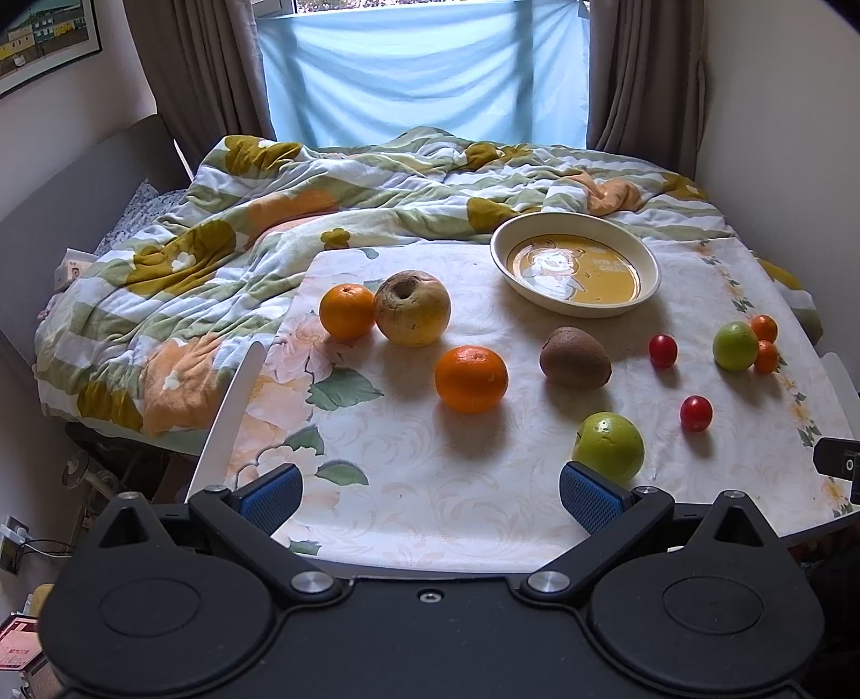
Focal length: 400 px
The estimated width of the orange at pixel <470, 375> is 57 millimeters.
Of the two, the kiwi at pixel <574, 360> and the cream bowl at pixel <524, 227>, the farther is the cream bowl.
